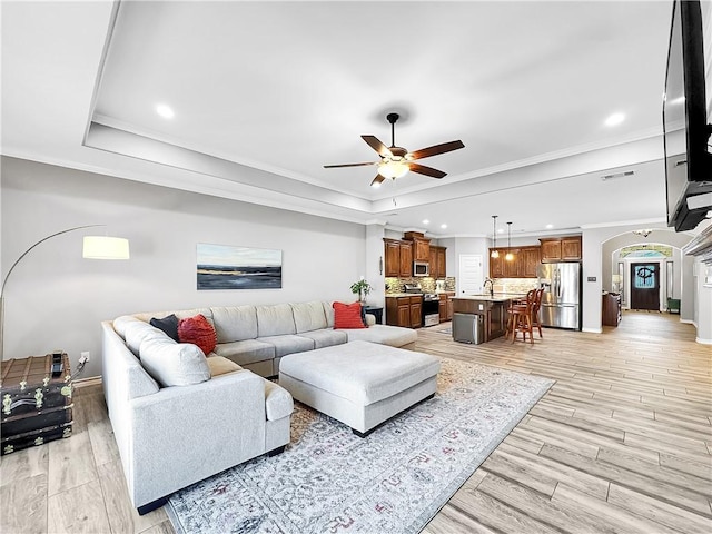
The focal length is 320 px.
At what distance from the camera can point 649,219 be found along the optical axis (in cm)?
686

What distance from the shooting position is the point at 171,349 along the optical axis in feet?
6.91

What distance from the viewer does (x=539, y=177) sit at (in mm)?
3986

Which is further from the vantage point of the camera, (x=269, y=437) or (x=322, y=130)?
(x=322, y=130)

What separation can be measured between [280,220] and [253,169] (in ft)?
4.58

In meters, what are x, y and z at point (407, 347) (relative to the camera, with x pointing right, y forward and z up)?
(0.80, 4.93, -1.25)

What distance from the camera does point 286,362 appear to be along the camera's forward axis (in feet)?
11.1

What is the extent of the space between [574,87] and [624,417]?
9.93ft

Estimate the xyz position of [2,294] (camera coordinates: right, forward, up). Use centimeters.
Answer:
(-341, 306, -26)

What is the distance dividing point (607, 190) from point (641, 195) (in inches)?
32.0

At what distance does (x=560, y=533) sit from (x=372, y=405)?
140cm

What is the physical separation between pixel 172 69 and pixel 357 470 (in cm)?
317

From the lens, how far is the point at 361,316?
5.59 m

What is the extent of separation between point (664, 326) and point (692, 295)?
1.41m

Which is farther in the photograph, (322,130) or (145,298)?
(145,298)

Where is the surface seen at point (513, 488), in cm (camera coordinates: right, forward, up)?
(100, 202, -141)

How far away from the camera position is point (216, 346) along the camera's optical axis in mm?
3955

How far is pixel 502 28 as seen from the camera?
1.95 metres

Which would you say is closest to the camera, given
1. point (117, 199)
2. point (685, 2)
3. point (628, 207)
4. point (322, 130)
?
point (685, 2)

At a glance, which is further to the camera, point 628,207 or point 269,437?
point 628,207

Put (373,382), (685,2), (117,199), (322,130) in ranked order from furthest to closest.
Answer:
(117,199), (322,130), (373,382), (685,2)

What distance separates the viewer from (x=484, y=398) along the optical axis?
3.46 m

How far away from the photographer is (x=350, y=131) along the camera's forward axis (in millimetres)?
3270
